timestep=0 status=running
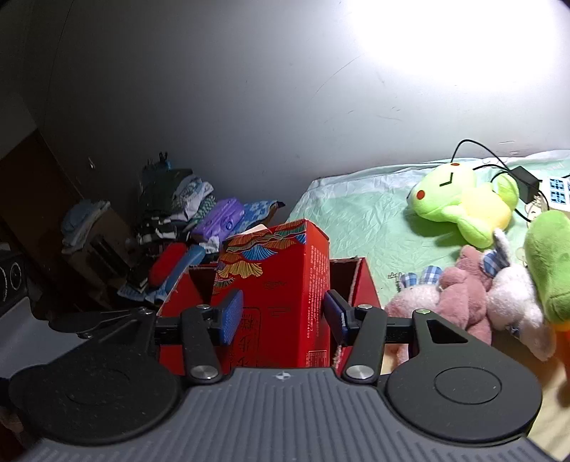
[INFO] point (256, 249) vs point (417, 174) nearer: point (256, 249)
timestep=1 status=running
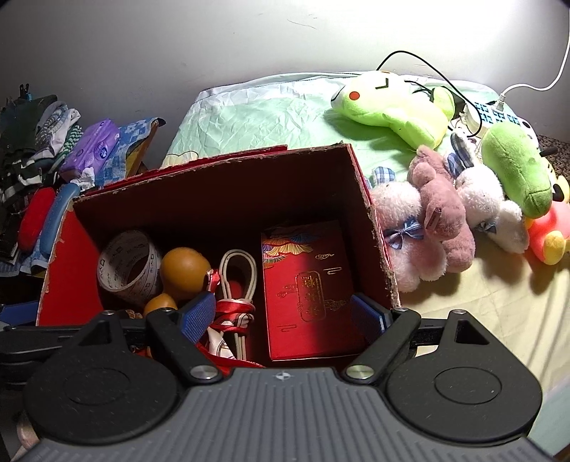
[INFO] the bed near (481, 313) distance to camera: 228 mm
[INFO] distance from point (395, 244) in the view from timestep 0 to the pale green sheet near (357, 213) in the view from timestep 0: 133 mm
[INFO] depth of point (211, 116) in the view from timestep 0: 763 mm
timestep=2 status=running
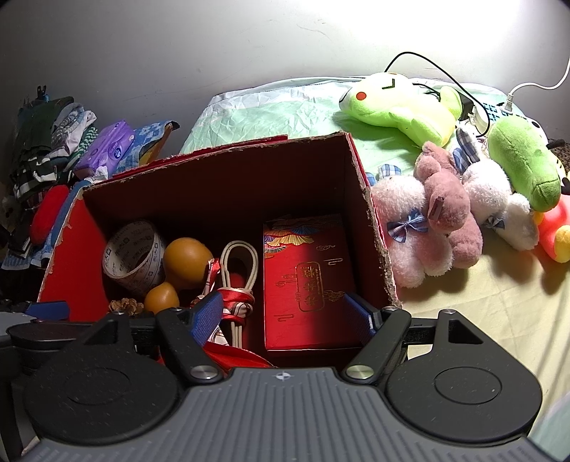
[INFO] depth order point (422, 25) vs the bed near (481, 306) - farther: point (422, 25)
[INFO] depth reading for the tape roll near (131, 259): 313 mm
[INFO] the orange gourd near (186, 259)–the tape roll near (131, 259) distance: 124 mm
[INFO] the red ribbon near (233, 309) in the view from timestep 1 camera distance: 228 mm
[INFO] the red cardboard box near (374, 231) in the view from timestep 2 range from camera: 149 mm
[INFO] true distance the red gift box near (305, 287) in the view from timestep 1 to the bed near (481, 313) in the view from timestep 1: 209 mm
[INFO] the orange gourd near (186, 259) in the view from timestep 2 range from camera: 250 mm
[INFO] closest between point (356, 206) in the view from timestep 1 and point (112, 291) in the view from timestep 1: point (356, 206) in the view from timestep 1
